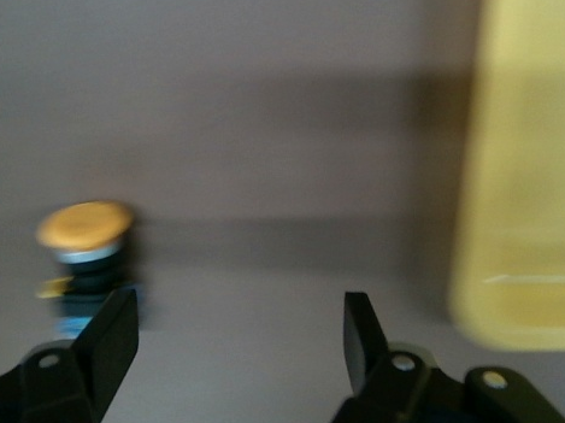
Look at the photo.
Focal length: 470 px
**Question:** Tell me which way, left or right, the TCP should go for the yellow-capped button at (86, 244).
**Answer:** left

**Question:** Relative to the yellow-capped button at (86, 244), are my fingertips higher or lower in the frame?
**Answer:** lower

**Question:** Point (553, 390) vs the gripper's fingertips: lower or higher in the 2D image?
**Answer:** lower

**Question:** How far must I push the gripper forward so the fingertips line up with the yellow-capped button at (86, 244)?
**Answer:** 0.07 m

